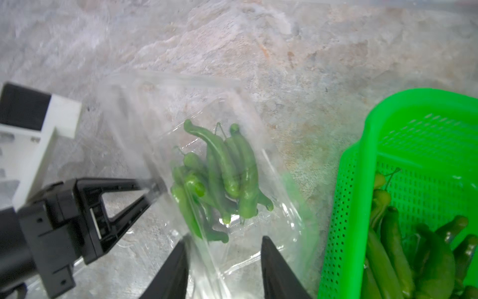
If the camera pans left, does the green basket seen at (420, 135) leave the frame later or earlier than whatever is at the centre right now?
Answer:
earlier
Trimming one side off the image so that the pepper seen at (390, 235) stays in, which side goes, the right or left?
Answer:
left
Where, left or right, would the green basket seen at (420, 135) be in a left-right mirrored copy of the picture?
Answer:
left
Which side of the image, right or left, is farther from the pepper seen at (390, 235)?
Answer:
left
